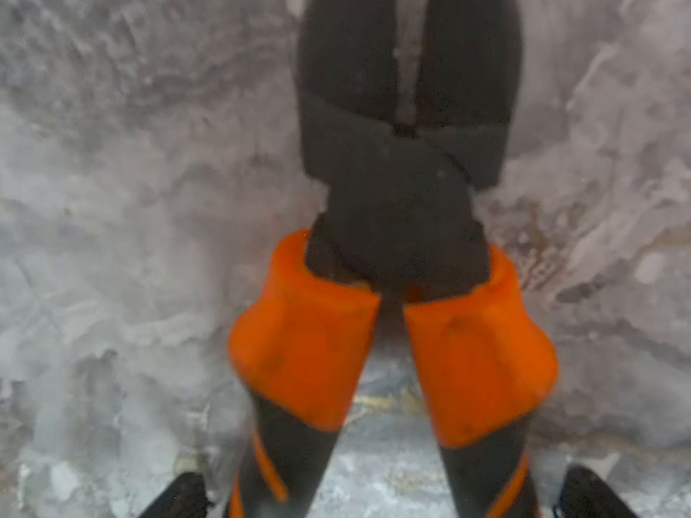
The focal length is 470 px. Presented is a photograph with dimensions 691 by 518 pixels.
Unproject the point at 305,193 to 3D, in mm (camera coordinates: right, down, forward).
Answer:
(-6, -10, 73)

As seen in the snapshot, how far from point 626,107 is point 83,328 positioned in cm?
9.6

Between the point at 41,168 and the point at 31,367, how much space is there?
0.131ft

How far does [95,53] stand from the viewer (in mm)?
68

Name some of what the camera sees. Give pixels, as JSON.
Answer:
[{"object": "orange-and-black cutter pliers", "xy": [399, 203]}]

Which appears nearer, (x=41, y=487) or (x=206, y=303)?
(x=206, y=303)

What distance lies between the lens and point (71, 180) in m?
0.077

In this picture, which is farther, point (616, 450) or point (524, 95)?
point (616, 450)

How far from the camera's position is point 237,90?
6.7 centimetres

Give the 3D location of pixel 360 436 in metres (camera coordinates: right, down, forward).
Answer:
(0.003, 0.032, 0.094)

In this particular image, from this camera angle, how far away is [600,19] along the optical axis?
56mm

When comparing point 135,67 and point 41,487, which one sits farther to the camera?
point 41,487

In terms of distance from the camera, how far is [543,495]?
0.095 meters

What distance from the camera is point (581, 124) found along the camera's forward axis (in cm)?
6.2

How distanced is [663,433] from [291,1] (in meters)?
0.094

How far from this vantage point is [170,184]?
2.97 inches

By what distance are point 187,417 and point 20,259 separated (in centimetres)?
4.0

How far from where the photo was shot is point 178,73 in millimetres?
67
